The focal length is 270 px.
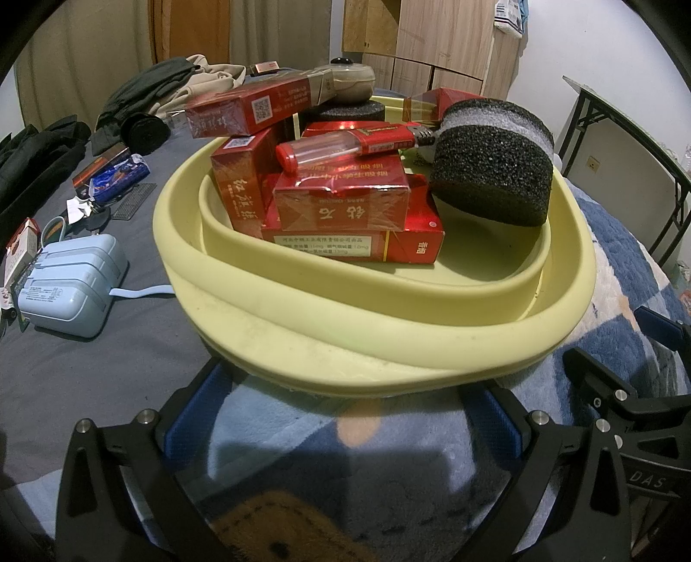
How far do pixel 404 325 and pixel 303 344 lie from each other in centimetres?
2.7

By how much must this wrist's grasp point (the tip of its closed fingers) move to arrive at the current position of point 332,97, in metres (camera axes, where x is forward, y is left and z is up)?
(0.018, 0.007, 0.159)

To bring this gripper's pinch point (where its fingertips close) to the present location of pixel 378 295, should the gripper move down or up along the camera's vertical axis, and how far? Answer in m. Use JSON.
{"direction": "up", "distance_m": 0.031}

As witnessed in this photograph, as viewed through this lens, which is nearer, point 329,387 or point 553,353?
point 329,387

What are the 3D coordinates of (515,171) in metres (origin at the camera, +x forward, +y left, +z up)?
(0.083, -0.068, 0.044)

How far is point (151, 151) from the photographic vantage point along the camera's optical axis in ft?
0.775

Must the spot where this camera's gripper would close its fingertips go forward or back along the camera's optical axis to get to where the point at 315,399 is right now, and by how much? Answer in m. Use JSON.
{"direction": "back", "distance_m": 0.042}

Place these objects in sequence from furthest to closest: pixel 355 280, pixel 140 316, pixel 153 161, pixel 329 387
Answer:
pixel 153 161 > pixel 140 316 > pixel 355 280 > pixel 329 387

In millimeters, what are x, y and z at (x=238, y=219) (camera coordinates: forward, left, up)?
(125, 53, 32)

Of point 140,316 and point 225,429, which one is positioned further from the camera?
point 140,316

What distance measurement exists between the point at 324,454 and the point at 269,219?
95 millimetres

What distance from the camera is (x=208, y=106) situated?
10.0cm

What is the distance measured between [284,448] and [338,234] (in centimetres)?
8.5

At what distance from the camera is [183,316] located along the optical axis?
4.43 inches

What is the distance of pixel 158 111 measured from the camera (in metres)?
0.285

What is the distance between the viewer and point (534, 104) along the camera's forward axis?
43.57 inches

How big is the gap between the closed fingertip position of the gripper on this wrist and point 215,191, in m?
0.113

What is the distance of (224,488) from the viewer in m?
0.065

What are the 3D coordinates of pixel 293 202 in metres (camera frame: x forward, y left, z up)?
(0.098, 0.019, 0.031)

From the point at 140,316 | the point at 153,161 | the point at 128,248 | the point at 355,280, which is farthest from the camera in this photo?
the point at 153,161

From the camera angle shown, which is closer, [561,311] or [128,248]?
[561,311]

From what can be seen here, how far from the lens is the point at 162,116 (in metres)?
0.289

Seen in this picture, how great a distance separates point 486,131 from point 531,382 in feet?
0.358

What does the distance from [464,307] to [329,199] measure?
62 mm

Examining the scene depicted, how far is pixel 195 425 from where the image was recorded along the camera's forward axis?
0.224ft

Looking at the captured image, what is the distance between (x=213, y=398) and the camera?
0.081 metres

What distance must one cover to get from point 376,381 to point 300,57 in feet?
6.472
